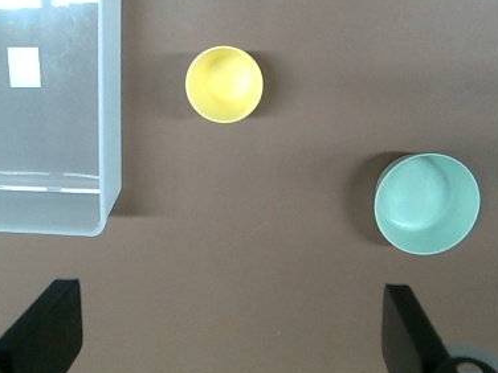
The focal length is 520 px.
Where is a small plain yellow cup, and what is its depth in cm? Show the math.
Position in the image: (224, 81)
Edges: (224, 46), (224, 122)
Span in pixels = 122 - 46 = 76 px
True span: about 8.5 cm
Depth = focal length * true span / span in pixels = 520 * 8.5 / 76 = 58.2 cm
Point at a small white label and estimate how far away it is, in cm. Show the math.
Position in the image: (24, 60)
Edges: (24, 48), (24, 86)
Span in pixels = 86 - 48 = 38 px
True span: about 4.4 cm
Depth = focal length * true span / span in pixels = 520 * 4.4 / 38 = 60.2 cm
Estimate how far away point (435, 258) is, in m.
0.635
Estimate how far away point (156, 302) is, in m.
0.637
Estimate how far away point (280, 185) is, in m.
0.616
